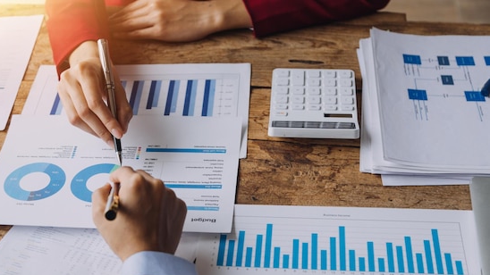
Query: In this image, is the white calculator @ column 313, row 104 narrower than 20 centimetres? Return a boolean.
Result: true
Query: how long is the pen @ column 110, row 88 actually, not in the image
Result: At its longest, the pen @ column 110, row 88 measures roughly 14.7 centimetres.
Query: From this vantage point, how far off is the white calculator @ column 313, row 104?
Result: The camera depth at the white calculator @ column 313, row 104 is 105.9 centimetres.
